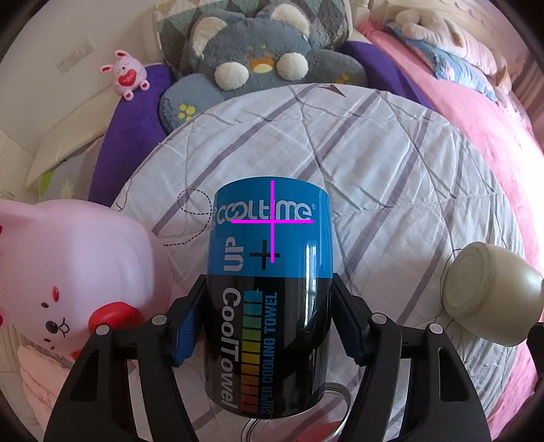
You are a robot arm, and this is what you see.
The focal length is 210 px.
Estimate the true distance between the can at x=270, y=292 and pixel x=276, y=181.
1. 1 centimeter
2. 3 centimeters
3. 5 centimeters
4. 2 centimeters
3. 5 centimeters
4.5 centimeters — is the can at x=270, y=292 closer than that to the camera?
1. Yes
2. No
2. No
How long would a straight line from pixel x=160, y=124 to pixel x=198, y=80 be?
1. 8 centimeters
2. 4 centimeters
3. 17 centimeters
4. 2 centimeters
3. 17 centimeters
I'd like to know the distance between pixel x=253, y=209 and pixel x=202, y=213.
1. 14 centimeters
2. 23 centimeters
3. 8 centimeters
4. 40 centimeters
3. 8 centimeters
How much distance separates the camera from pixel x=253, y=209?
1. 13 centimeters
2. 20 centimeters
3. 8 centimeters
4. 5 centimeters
3. 8 centimeters
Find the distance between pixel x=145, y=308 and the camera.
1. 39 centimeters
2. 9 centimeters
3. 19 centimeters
2. 9 centimeters
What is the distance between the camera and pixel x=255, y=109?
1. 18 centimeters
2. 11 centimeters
1. 18 centimeters
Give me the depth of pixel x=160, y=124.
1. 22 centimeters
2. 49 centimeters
2. 49 centimeters
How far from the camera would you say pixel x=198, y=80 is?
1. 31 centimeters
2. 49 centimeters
2. 49 centimeters
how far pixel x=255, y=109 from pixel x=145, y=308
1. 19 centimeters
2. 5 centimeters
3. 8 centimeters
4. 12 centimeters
1. 19 centimeters
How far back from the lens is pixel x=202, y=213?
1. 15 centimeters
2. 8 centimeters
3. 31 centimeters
1. 15 centimeters
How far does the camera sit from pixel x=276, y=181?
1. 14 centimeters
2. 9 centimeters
2. 9 centimeters
